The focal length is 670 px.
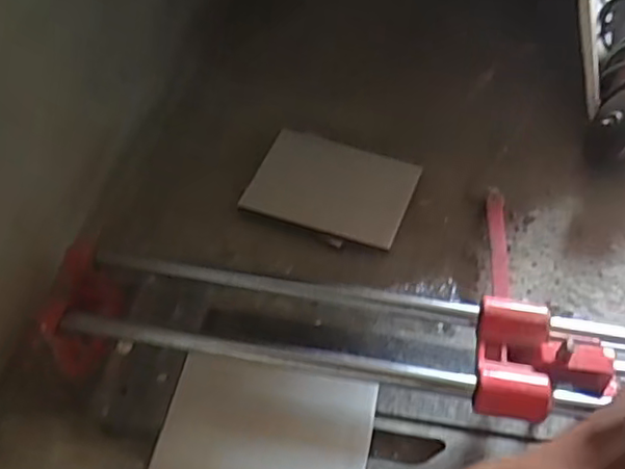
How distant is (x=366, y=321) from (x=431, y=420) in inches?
3.54

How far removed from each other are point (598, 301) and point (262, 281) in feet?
0.984

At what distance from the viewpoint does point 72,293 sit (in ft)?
1.613

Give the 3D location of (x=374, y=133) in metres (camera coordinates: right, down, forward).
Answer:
(0.075, -0.121, 0.802)

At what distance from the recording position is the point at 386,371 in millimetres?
432

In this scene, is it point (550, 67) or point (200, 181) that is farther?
point (550, 67)

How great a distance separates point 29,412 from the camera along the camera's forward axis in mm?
478

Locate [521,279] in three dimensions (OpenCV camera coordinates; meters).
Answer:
(0.186, 0.040, 0.582)

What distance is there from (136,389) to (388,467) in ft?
0.616

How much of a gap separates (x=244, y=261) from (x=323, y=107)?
0.284 meters

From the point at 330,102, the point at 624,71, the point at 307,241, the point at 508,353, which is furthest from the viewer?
the point at 330,102

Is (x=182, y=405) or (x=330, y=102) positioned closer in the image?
(x=182, y=405)

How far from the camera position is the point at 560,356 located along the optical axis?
0.429m

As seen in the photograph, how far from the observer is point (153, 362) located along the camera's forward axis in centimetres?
49.3

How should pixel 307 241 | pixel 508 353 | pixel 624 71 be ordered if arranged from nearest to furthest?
pixel 508 353 < pixel 307 241 < pixel 624 71

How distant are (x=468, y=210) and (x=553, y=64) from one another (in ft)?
0.940

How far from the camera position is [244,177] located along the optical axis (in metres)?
0.648

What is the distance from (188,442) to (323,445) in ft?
0.298

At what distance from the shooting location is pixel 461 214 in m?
0.633

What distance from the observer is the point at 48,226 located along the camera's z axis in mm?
521

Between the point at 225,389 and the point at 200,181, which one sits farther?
the point at 200,181

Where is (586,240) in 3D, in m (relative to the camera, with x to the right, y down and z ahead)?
(0.256, 0.006, 0.610)

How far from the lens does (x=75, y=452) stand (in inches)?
18.14
